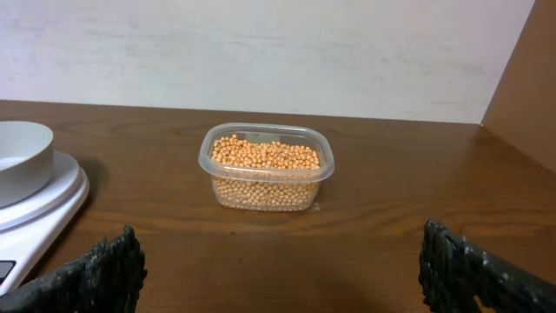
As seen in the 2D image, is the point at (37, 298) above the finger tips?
No

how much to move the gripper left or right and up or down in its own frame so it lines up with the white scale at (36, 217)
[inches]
Left 9.4 in, then down 4.0 in

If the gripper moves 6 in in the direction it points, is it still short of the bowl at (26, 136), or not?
Yes

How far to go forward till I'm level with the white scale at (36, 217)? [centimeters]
15.3 cm

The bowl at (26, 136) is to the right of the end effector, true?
No

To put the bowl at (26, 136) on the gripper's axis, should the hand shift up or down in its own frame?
Down

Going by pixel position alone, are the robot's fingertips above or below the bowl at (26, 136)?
Below

